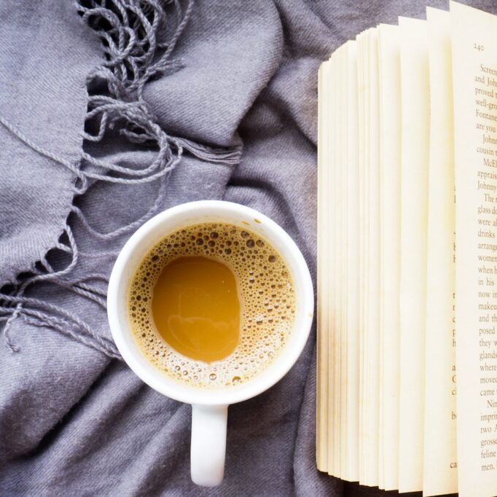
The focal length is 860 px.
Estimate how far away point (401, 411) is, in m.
0.349
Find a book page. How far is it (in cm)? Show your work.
Position in the image: (441, 265)
Endpoints: (441, 11), (441, 492)
Size in pixels = 492 - 11 = 481 px
Physical size ≈ 19.3 cm
Distance = focal length * physical size / size in pixels = 860 * 19.3 / 481 = 34.5 cm
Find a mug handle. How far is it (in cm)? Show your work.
Position in the image: (208, 444)
Endpoints: (207, 486), (210, 405)
Size in pixels = sqrt((210 - 207)^2 + (486 - 405)^2) = 81 px
Physical size ≈ 3.3 cm
Distance = focal length * physical size / size in pixels = 860 * 3.3 / 81 = 35.0 cm
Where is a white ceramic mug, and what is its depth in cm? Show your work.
Position in the image: (190, 395)
Endpoints: (206, 200), (210, 484)
Size in pixels = sqrt((210 - 206)^2 + (484 - 200)^2) = 284 px
Physical size ≈ 11.6 cm
Distance = focal length * physical size / size in pixels = 860 * 11.6 / 284 = 35.1 cm
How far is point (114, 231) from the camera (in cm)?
39.9
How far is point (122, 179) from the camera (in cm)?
39.4
